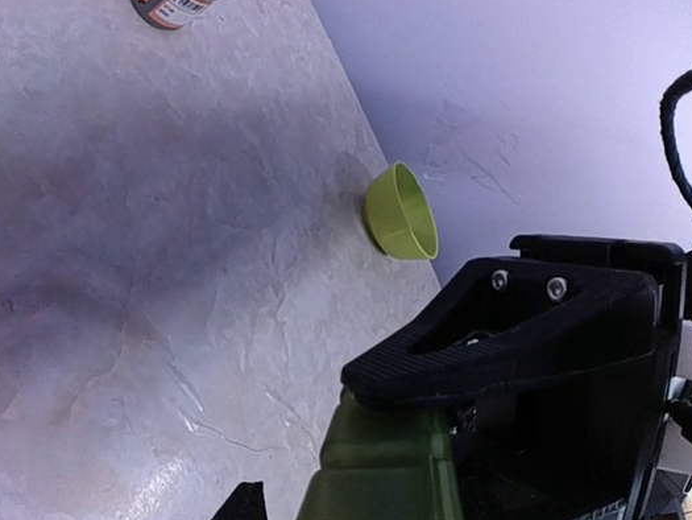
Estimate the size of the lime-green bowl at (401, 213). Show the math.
Physical span ≈ 9.7 cm
Opposite edges: (379, 174), (416, 259)
Span in the image = sqrt((416 - 379)^2 + (259 - 174)^2) = 93 px
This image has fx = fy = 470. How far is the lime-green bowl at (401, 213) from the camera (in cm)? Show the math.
Distance = focal length * physical span / span in the image = 470 * 9.7 / 93 = 49.0 cm
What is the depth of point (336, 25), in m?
0.649
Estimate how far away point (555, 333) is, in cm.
9.7
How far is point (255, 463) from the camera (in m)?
0.246
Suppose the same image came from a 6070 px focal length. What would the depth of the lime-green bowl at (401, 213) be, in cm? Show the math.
Distance = focal length * physical span / span in the image = 6070 * 9.7 / 93 = 633.1 cm
